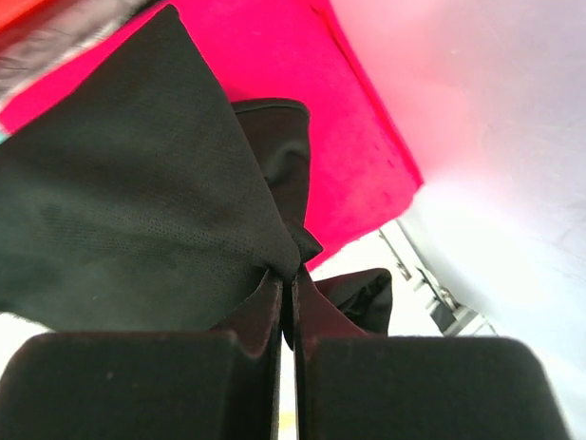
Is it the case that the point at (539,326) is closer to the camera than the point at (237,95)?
no
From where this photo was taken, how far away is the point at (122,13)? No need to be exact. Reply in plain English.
About 28 cm from the camera.
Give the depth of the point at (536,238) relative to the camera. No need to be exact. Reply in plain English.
26 cm, roughly.
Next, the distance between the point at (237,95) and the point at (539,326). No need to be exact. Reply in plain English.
Around 34 cm, point to point.
